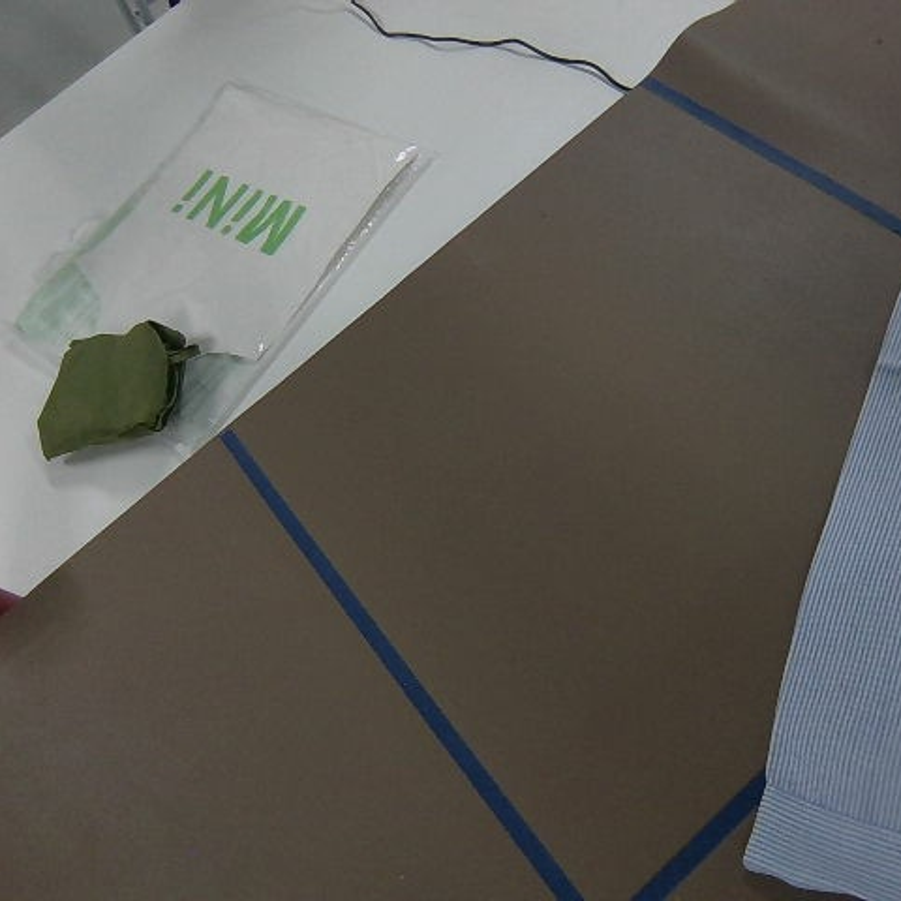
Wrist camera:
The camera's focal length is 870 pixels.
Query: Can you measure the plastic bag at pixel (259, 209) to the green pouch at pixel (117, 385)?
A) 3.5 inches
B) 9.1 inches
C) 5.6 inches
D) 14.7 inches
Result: B)
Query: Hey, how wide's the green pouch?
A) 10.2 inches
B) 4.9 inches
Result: B)
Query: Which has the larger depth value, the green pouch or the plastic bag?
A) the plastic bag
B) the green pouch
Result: A)
